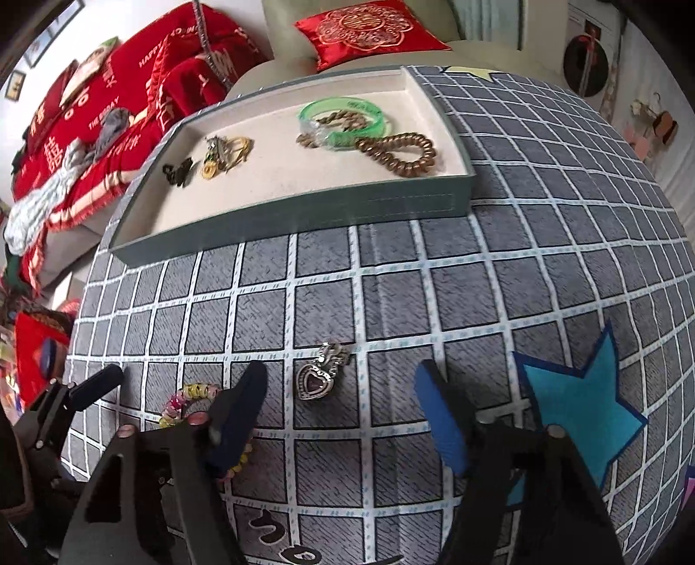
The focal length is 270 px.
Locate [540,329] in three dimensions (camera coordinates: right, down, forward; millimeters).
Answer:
(110, 18, 116)

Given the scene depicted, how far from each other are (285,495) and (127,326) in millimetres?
186

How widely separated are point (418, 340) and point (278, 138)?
22.3 cm

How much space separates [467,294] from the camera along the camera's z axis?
133mm

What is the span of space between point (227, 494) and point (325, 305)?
12.6 cm

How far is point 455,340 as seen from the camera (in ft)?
0.412

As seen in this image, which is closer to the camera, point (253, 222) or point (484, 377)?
point (484, 377)

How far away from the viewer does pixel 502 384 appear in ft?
0.365

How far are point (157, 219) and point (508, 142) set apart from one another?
0.347m

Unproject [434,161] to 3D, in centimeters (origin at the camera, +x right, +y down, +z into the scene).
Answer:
(6.6, -9.5, 16.2)

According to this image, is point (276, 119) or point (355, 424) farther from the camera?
point (276, 119)

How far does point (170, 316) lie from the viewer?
0.548ft

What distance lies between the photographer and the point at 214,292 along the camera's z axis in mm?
166

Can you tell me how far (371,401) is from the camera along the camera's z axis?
12.2 cm

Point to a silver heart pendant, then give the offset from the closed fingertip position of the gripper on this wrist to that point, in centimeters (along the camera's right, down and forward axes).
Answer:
(319,378), offset (-1.1, 0.4, -0.2)

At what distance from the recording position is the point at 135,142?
66.3cm

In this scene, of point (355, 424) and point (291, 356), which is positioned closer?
point (355, 424)

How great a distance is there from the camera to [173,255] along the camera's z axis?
187 mm
